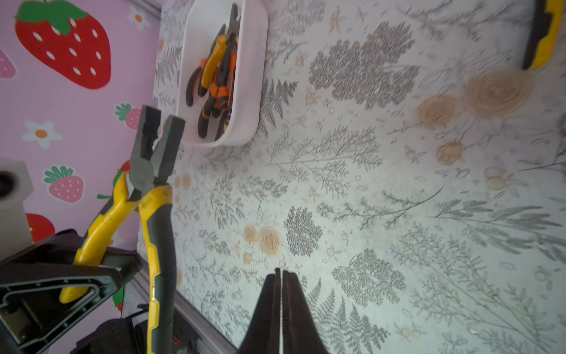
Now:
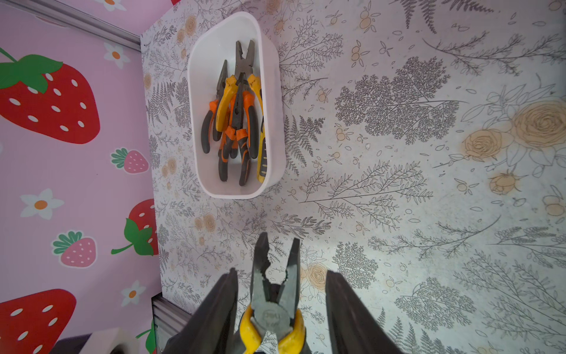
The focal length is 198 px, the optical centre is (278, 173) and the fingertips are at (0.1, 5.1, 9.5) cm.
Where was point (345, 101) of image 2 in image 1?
[318, 66]
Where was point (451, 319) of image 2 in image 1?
[381, 295]
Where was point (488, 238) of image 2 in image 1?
[428, 210]
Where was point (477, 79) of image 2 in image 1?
[439, 44]
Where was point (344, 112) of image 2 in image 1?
[315, 77]
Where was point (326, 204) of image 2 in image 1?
[286, 167]
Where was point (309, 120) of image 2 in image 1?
[284, 83]
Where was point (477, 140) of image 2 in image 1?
[430, 106]
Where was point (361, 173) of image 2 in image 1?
[321, 138]
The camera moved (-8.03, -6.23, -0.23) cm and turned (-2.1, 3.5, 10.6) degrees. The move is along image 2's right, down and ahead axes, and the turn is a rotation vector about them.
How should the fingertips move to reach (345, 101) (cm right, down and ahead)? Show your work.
In image 1: (318, 66)
Lens distortion: small
Without the rotation = (318, 66) rotated by (2.1, -3.5, -10.6) degrees = (285, 53)
Shift in x = 285 − 345 = -60 px
Pixels from centre = 285 − 278 = 7 px
Depth = (focal length × move right − pixels from centre × move ahead) / shift = (198 × (-8.03) − 7 × (-0.23)) / (-60) = (-1589.94 − (-1.61)) / (-60) = -1588.33 / (-60) = 26.5 cm
Right of the camera ≈ 8.9 cm
Down from the camera ≈ -8.9 cm
Offset = (right, down, depth) − fingertips = (8.9, -8.9, 26.5) − (0.1, 5.1, 9.5) = (8.8, -14.0, 17.0) cm
Between the fingers? no
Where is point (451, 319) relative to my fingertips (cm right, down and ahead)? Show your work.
In image 1: (381, 295)
Lens distortion: small
Without the rotation = (381, 295) rotated by (2.1, -3.5, -10.6) degrees = (383, 263)
Shift in x = 383 − 451 = -68 px
Pixels from centre = 383 − 278 = 105 px
Depth = (focal length × move right − pixels from centre × move ahead) / shift = (198 × (-8.03) − 105 × (-0.23)) / (-68) = (-1589.94 − (-24.15)) / (-68) = -1565.79 / (-68) = 23.0 cm
Right of the camera ≈ 20.1 cm
Down from the camera ≈ 15.8 cm
Offset = (right, down, depth) − fingertips = (20.1, 15.8, 23.0) − (0.1, 5.1, 9.5) = (20.0, 10.7, 13.5) cm
Between the fingers? no
